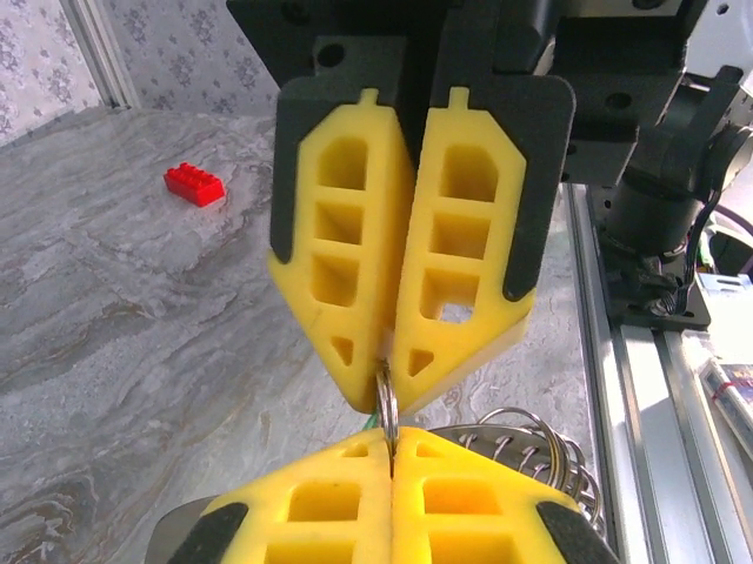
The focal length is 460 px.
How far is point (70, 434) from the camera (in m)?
0.286
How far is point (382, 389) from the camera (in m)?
0.092
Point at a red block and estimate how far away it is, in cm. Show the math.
Pixel: (186, 181)
Opposite edges: (187, 199), (201, 170)
Size in the image = √((201 - 187)² + (199 - 170)²) = 32 px
Real size ≈ 3.4 cm
Depth = focal length × real size / size in the image = 460 × 3.4 / 32 = 48.9 cm
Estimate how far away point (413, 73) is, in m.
0.097
